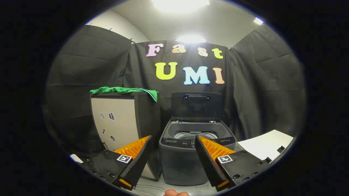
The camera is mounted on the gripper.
Query: If I'm looking through this camera, how far away is the cabinet seen at (117, 122) in centimetres? Reply in plain English.
Result: Looking through the camera, the cabinet seen at (117, 122) is about 36.8 centimeters away.
Query: Measure the grey top-loading washing machine seen at (191, 161) to the cabinet seen at (117, 122), straight line. (in centimetres) Reply in plain English.
Result: Measured in 3D, the distance from the grey top-loading washing machine seen at (191, 161) to the cabinet seen at (117, 122) is 40.1 centimeters.
Query: What is the true 3D distance from the spot at pixel (233, 81) to the green cloth seen at (128, 91) in centimetres? Reply in plain English.
Result: The straight-line distance between the spot at pixel (233, 81) and the green cloth seen at (128, 91) is 129.4 centimeters.
Query: Estimate depth: the grey top-loading washing machine seen at (191, 161). (in centimetres) Reply in plain English.
Result: The scene depth at the grey top-loading washing machine seen at (191, 161) is 28.2 centimeters.
Query: Which is more close to camera, the spot at pixel (132, 123) or the spot at pixel (171, 152)? Reply in plain English.
Result: Out of the spot at pixel (132, 123) and the spot at pixel (171, 152), closest to the camera is the spot at pixel (171, 152).
Query: Camera-to-green cloth seen at (128, 91) range in centimetres? Reply in plain English.
Result: From where the picture was taken, the green cloth seen at (128, 91) is about 31.9 centimeters away.
Query: In terms of depth, which comes first from the camera: the spot at pixel (233, 81) or the spot at pixel (166, 37)? Reply in plain English.
Result: Weighing the spot at pixel (233, 81) against the spot at pixel (166, 37) for camera distance, the nearer is the spot at pixel (233, 81).
